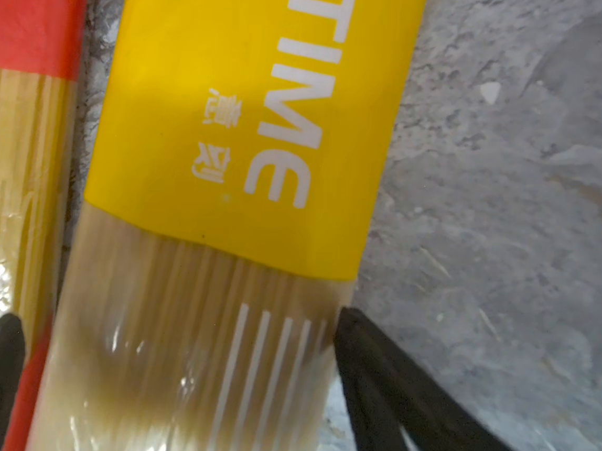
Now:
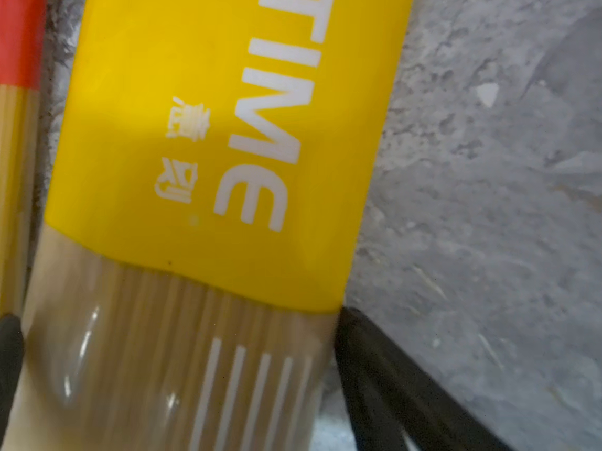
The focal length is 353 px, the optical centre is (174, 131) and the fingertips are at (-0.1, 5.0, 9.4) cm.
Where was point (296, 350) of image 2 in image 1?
[315, 314]
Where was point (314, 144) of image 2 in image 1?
[335, 131]
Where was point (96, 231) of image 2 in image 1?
[136, 207]
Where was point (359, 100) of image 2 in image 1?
[376, 95]
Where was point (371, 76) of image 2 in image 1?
[386, 73]
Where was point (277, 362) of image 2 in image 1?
[298, 325]
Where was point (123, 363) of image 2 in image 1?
[159, 323]
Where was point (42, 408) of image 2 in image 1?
[85, 361]
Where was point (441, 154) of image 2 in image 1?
[447, 146]
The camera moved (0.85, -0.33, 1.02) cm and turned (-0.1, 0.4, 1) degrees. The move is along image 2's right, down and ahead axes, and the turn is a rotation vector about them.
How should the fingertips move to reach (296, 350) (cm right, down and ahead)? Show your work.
In image 1: (315, 314)
Lens distortion: small
With the camera's turn undone = (315, 314) rotated by (0.1, -0.4, -1) degrees = (315, 310)
Disparity in y = 310 - 350 = -40 px
Pixels from centre = 310 - 131 = 179 px
Depth = (focal length * move down - pixels from centre * move ahead) / disparity = (353 * (-0.33) - 179 * 1.02) / (-40) = (-116.49 - 182.58) / (-40) = -299.07 / (-40) = 7.5 cm
Right of the camera: about 2.6 cm
Down from the camera: about 4.4 cm
From the fingertips = (right, down, depth) - fingertips = (2.6, 4.4, 7.5) - (-0.1, 5.0, 9.4) = (2.7, -0.6, -1.9) cm
Between the fingers? maybe
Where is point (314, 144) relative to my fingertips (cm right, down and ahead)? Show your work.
In image 1: (335, 131)
Lens distortion: small
With the camera's turn undone = (335, 131) rotated by (0.1, -0.4, -1) degrees = (332, 128)
Disparity in x = 332 - 314 = 18 px
Pixels from centre = 332 - 174 = 158 px
Depth = (focal length * move right - pixels from centre * move ahead) / disparity = (353 * 0.85 - 158 * 1.02) / 18 = (300.05 - 161.16) / 18 = 138.89 / 18 = 7.7 cm
Right of the camera = (x - centre x) * depth / focal length = (314 - 174) * 7.7 / 353 = 3.1 cm
Down from the camera = (y - centre y) * depth / focal length = (144 - 131) * 7.7 / 353 = 0.3 cm
From the fingertips = (right, down, depth) - fingertips = (3.1, 0.3, 7.7) - (-0.1, 5.0, 9.4) = (3.2, -4.7, -1.7) cm
Between the fingers? no
